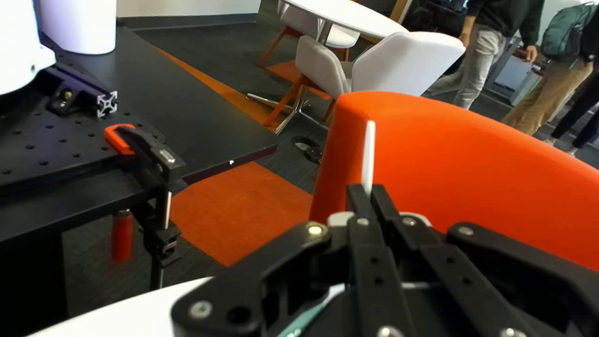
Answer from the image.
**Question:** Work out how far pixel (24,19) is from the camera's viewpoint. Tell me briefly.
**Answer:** Maybe 12.2 inches.

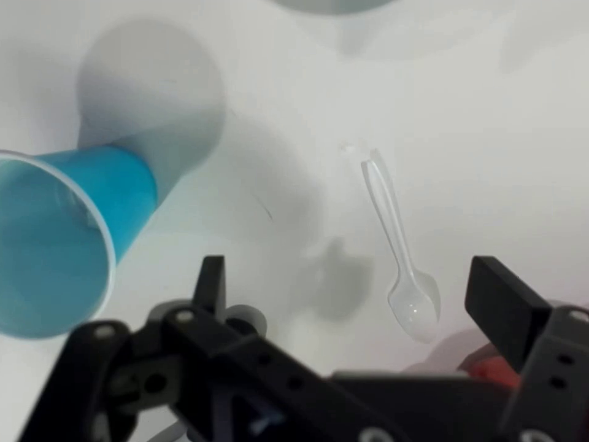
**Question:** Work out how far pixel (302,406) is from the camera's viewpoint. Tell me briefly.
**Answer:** Maybe 3.1 inches.

